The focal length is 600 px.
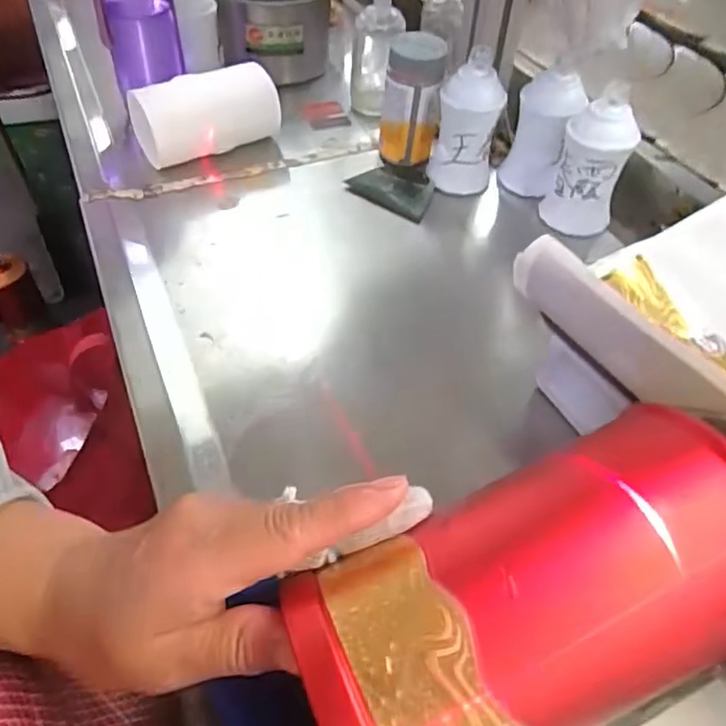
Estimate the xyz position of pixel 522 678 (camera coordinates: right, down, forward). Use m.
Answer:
(0.051, 0.102, 0.201)

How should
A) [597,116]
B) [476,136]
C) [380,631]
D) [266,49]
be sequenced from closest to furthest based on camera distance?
[380,631] < [597,116] < [476,136] < [266,49]

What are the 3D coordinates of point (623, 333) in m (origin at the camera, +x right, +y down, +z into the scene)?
(0.125, -0.015, 0.298)

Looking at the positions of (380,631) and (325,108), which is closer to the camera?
(380,631)

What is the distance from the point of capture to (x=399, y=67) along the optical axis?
20.54 inches

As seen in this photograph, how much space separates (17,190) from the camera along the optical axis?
160.6 centimetres

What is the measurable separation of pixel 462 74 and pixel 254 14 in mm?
259

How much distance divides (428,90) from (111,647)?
0.489 metres

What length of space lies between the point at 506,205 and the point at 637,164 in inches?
4.51

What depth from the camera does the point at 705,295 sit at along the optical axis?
0.409 meters

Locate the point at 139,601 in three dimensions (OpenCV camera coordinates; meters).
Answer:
(-0.078, 0.084, 0.211)

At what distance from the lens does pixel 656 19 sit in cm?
70.7

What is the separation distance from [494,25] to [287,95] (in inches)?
9.55

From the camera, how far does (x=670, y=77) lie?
67.3 cm

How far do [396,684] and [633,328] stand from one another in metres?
0.193

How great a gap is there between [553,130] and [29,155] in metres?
1.868

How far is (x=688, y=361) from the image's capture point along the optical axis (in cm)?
27.5

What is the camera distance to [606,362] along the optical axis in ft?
1.069

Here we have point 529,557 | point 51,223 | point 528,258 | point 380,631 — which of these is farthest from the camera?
point 51,223

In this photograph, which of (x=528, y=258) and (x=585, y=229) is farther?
(x=585, y=229)

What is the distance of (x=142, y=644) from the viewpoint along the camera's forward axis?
8.32 inches

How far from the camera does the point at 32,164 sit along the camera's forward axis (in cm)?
185.1

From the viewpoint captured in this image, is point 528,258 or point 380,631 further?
point 528,258
